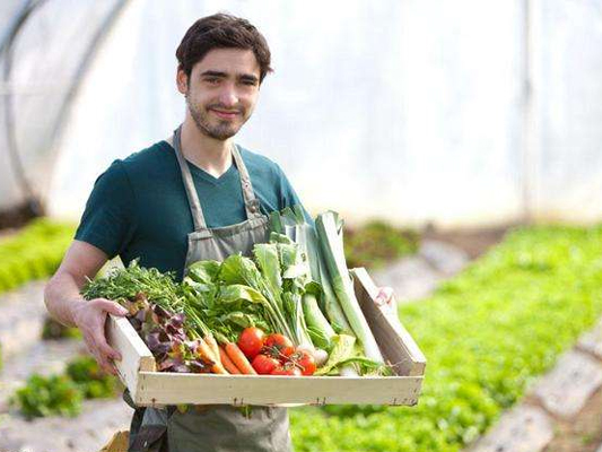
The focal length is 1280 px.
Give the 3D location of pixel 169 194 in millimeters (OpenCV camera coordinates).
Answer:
(-422, -100, 4125)

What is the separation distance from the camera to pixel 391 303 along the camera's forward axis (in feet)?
14.2

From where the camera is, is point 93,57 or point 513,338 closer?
point 513,338

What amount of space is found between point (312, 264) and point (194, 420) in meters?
0.70

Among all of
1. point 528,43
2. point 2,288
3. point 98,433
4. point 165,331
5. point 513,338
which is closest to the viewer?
point 165,331

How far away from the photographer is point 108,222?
159 inches

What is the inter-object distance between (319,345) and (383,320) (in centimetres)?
27

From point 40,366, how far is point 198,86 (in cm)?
580

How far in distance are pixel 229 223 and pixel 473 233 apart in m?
10.1

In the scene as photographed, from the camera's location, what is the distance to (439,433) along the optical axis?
7.52 m

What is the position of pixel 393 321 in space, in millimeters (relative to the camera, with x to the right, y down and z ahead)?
(303, 312, 4181)

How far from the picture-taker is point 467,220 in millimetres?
14343

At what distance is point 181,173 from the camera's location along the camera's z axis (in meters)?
4.17

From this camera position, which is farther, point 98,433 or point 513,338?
point 513,338

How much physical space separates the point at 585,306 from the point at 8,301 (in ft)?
15.8

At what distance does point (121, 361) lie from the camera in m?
3.71

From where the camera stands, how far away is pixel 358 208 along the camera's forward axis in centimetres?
1444

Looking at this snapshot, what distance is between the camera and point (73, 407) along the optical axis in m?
8.00

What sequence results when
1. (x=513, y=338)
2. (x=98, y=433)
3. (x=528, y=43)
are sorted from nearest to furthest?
1. (x=98, y=433)
2. (x=513, y=338)
3. (x=528, y=43)

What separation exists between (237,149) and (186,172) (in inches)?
11.4

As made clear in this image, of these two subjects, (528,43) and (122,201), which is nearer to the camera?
(122,201)

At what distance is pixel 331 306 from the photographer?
4.25 meters

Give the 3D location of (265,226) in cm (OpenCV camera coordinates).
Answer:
(-12, 0, 431)
